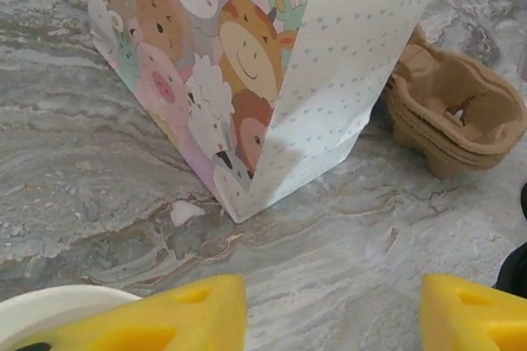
> Where is the paper cup at column 12, row 326 vertically relative to where my hand is pointing, in the wrist camera image?
1. down 4.4 cm
2. up 4.4 cm
1
> Test item: indicate whether the paper cup at column 12, row 326 is located left or right of the gripper.
1. right
2. left
2
> Report the depth value at the paper cup at column 12, row 326.
1. 25.7 cm
2. 14.0 cm
2
